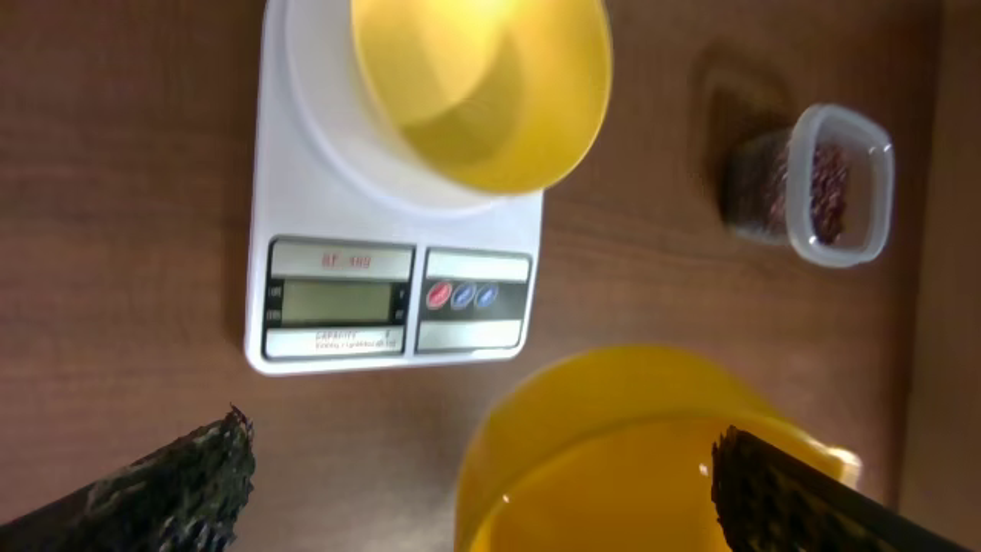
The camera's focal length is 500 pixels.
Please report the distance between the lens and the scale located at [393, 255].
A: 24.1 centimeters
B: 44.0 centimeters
A
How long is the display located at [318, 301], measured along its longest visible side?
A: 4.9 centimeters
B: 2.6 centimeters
A
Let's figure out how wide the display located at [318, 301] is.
1.8 centimeters
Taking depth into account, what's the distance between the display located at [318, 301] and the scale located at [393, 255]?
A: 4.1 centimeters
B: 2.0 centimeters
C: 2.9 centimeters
A
